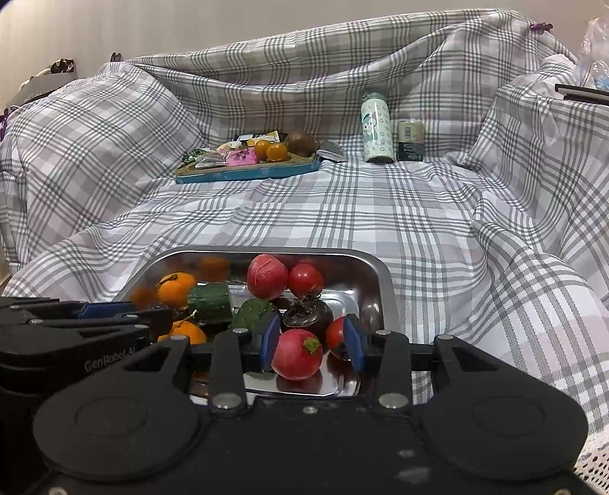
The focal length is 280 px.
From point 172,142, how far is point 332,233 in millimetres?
501

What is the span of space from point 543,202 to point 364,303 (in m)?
0.298

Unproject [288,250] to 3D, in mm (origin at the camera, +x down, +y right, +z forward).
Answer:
(0, -23, 284)

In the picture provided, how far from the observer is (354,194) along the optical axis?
16.78 inches

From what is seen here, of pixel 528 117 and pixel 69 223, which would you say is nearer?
pixel 528 117

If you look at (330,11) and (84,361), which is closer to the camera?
(84,361)

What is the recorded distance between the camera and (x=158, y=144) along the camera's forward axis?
0.553m

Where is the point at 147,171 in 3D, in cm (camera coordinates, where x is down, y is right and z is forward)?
(-16.7, -34.9, 51.6)

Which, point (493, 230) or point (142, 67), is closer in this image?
point (493, 230)

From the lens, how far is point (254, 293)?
10.04 inches

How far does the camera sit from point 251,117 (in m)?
0.658

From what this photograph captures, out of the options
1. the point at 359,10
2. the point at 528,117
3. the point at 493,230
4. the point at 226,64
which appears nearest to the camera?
the point at 493,230

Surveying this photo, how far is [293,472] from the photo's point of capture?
0.037m

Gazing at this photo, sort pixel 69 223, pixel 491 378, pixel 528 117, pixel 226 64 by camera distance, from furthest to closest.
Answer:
1. pixel 226 64
2. pixel 69 223
3. pixel 528 117
4. pixel 491 378

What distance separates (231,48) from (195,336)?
2.136 feet

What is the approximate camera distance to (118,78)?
1.696 feet

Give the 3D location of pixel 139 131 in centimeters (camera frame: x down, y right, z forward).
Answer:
(-26.3, -38.3, 50.8)

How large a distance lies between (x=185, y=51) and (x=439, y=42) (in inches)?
25.12

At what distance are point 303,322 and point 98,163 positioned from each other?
0.507m

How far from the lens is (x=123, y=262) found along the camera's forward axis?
1.001ft

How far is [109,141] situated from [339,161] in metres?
0.484

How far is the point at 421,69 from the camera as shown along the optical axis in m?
0.504

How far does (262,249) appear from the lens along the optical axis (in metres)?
0.288
